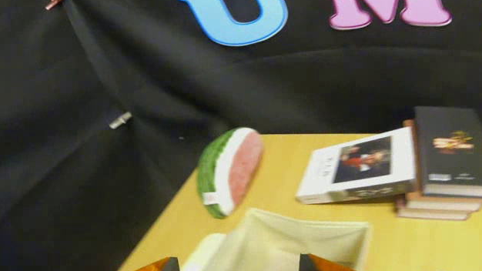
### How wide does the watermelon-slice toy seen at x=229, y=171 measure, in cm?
About 13.8 centimetres

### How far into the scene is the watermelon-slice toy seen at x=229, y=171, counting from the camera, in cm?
About 58.9 centimetres

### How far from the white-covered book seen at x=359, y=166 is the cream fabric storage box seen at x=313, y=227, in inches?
About 9.3 inches

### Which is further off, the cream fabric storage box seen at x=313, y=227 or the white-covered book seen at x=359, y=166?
The white-covered book

